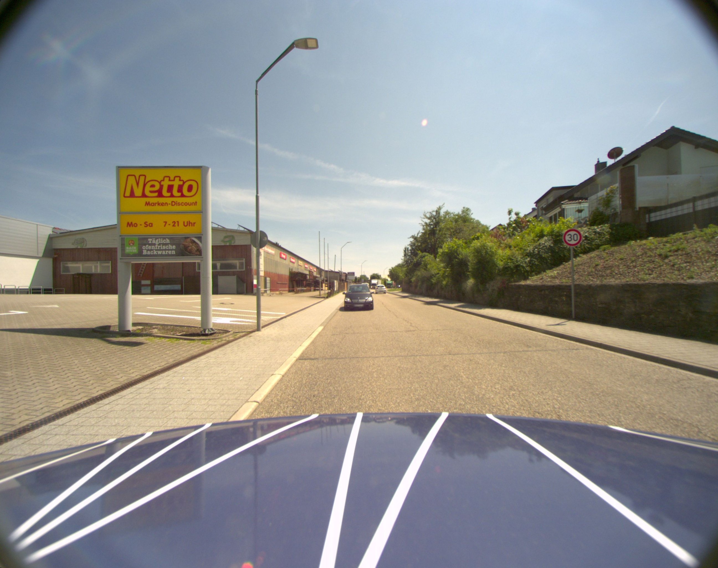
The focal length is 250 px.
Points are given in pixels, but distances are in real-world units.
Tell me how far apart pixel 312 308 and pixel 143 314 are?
341 inches

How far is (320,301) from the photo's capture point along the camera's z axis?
77.2ft

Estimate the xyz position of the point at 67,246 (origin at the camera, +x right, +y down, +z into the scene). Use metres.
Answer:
(-30.55, -4.21, 26.31)

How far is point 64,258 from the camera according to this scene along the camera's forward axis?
26445 millimetres

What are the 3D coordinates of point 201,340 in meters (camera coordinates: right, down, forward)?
(-4.41, 1.48, 7.00)

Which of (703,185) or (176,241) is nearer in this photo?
(176,241)

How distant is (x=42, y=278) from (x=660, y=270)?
146ft

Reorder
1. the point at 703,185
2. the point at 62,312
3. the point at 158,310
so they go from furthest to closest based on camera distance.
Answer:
the point at 703,185, the point at 158,310, the point at 62,312

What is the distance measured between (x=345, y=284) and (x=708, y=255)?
160 ft

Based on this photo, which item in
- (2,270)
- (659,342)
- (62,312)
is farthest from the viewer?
(2,270)

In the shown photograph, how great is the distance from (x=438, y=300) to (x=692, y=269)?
14208 millimetres

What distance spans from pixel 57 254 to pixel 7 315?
27.6m

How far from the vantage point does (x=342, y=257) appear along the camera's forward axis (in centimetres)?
4820

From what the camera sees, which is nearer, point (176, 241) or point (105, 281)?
point (176, 241)

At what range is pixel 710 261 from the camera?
677cm

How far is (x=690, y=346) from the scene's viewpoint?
17.4 feet

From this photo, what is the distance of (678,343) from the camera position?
5.52m

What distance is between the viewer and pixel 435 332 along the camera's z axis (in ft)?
26.9

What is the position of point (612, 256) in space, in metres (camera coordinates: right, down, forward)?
(10.44, -1.23, 10.43)

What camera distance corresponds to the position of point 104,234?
26307 millimetres

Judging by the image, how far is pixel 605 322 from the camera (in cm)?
747

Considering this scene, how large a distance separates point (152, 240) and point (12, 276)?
101ft
